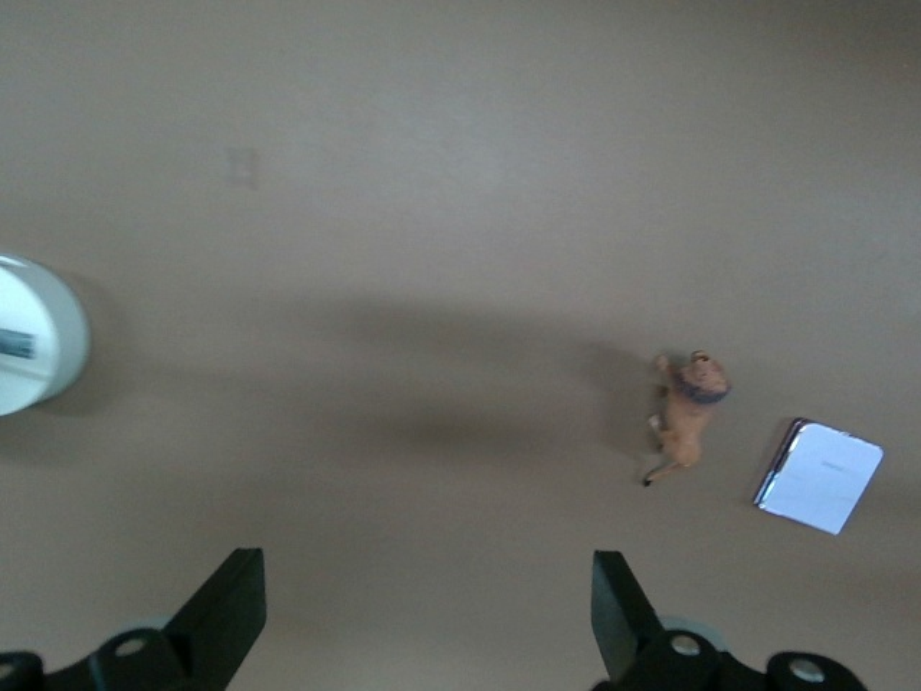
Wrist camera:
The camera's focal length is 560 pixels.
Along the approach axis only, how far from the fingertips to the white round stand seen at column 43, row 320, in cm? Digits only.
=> 23.6
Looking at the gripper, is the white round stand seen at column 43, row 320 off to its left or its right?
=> left
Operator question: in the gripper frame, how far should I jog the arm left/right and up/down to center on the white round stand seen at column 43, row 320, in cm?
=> left 29.0 and up 6.4
